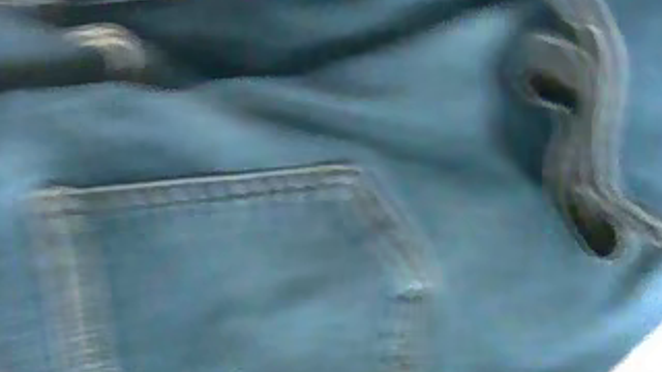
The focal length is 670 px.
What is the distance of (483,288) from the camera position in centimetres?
31.7

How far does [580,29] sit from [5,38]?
254mm

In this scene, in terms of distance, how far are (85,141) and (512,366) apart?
225mm

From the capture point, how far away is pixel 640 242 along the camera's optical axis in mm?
341

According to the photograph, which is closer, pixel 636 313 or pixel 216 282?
pixel 216 282

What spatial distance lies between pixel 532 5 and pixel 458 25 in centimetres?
3.9

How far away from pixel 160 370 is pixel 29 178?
0.095m

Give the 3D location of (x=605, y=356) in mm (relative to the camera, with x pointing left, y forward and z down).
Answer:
(-142, 356, 89)

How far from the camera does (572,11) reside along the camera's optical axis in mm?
325

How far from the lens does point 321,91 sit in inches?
11.59

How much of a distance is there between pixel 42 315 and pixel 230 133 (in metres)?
0.106

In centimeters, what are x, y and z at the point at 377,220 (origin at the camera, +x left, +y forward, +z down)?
(-2.0, 29.9, 1.5)

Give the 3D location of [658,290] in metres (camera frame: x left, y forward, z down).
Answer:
(-0.170, 0.360, 0.055)

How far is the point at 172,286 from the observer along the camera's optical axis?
0.903ft

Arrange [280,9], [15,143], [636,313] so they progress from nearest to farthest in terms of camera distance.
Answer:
1. [15,143]
2. [280,9]
3. [636,313]

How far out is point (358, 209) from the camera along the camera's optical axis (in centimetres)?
29.6

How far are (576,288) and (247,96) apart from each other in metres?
0.185

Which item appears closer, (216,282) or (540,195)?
(216,282)

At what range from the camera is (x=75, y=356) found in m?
0.264

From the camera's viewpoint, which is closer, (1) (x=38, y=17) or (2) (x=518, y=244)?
(1) (x=38, y=17)

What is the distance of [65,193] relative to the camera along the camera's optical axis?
0.259 metres

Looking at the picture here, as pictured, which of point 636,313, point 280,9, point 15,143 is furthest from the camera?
point 636,313

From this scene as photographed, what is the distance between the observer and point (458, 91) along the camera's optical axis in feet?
1.038
